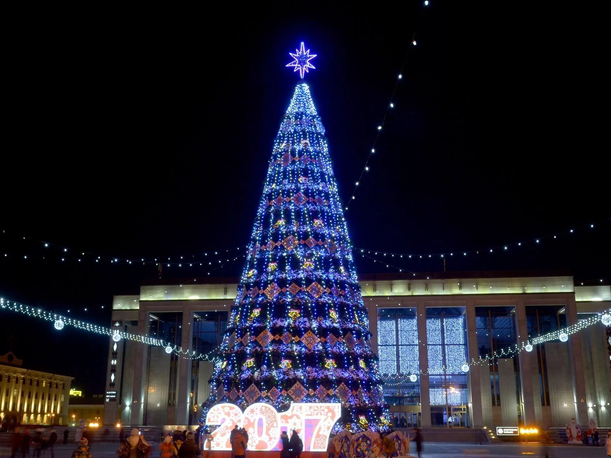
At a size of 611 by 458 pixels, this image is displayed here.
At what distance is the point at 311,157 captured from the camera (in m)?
26.1

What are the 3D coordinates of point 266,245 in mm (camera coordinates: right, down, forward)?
(-1561, 666, 25051)

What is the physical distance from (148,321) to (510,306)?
31.3m

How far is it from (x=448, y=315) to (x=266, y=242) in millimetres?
33639

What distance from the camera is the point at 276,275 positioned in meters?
24.3

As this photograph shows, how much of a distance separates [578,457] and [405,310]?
94.9 ft

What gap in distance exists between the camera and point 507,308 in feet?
178

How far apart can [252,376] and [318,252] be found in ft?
17.4

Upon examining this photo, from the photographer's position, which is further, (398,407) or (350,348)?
(398,407)

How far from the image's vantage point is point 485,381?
2046 inches

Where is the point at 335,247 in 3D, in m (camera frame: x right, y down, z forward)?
(1.19, 0.76, 24.99)

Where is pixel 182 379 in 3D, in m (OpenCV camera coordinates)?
(-10.56, 12.99, 54.10)

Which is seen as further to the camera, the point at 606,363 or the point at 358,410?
the point at 606,363

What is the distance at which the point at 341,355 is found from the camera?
934 inches

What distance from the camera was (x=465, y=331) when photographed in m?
53.0

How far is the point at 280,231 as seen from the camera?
25.0 m

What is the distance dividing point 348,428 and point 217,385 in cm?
533

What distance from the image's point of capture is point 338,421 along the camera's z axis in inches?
909

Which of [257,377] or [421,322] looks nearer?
[257,377]

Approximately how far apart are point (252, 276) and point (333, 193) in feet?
15.5

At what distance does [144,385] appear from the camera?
54521 mm
